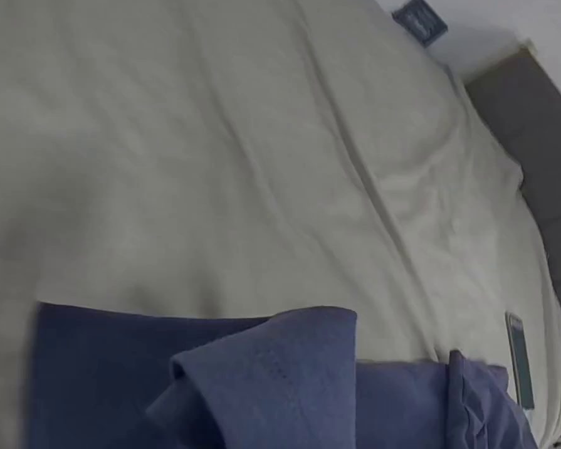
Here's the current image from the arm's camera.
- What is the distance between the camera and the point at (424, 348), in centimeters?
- 29.8 cm
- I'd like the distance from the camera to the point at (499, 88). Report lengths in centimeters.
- 99.2 cm
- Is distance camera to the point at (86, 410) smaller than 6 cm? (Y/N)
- N
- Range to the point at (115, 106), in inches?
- 7.9 in
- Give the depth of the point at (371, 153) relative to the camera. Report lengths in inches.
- 15.1 in
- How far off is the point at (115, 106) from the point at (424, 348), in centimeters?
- 31.7 cm
